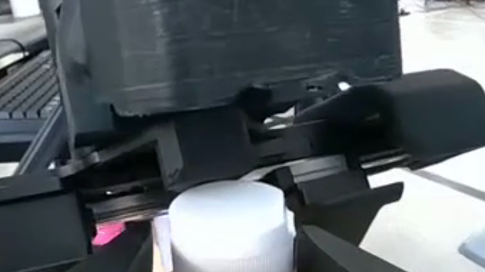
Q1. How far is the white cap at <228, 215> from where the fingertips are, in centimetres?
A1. approximately 1.3 centimetres

